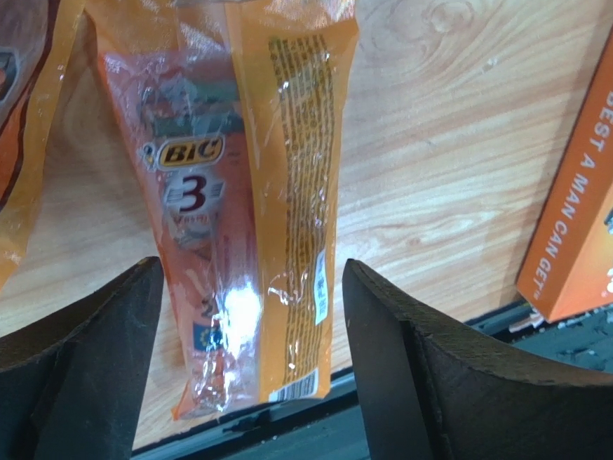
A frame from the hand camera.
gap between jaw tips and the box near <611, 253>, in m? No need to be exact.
0.17 meters

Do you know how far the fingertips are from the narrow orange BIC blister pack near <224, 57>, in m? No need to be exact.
0.07 meters

